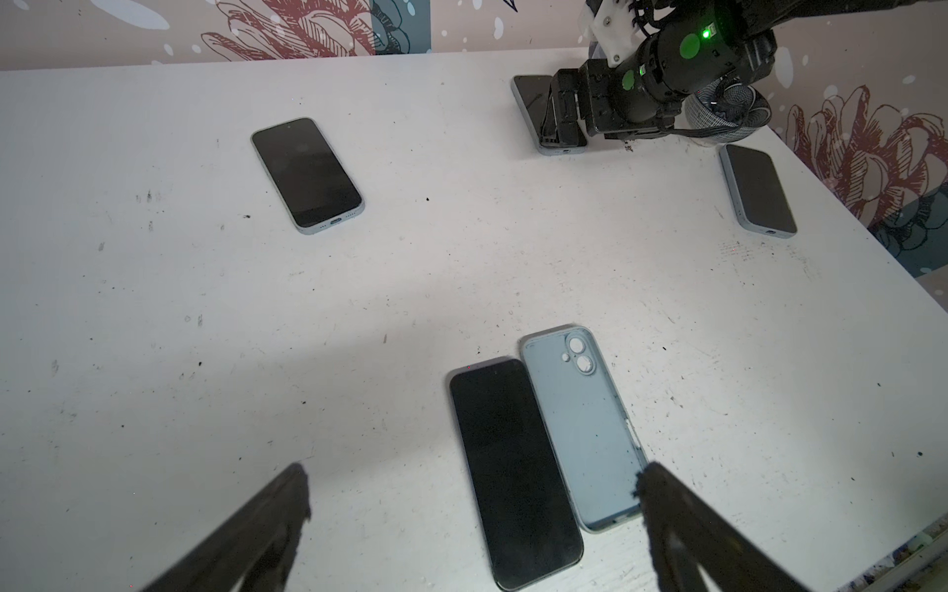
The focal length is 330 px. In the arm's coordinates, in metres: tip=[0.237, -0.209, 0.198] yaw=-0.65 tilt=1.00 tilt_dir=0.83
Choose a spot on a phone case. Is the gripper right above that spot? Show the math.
Phone case: at (600, 457)
Going straight down, the gripper lands at: (432, 491)
Offset right in the image ≈ 0.141 m
Offset up in the image ≈ 0.023 m
Image right, in the arm's axes = (cos(yaw), sin(yaw)) = (cos(-0.65), sin(-0.65)) = (0.796, -0.605)
Image up, in the arm's axes = (-sin(yaw), cos(yaw)) = (0.605, 0.796)
Move = offset right × image right + offset up × image up = 0.141 × (0.796, -0.605) + 0.023 × (0.605, 0.796) = (0.126, -0.067) m
New position = tip + move = (0.237, -0.209) + (0.126, -0.067) = (0.363, -0.276) m
Distance to move = √(0.126² + (-0.067)²) = 0.143 m
Lined up (within 0.02 m)? 0.143 ≥ 0.02, so no
